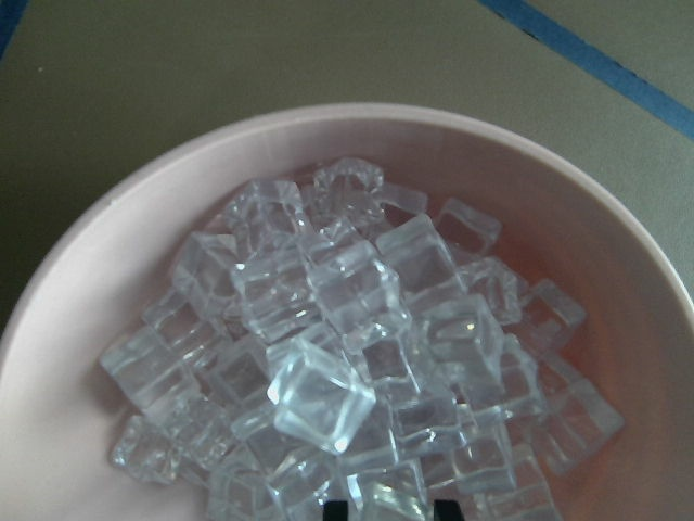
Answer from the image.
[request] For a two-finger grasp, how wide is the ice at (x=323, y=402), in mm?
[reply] 27
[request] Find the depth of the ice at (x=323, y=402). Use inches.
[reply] 5.4
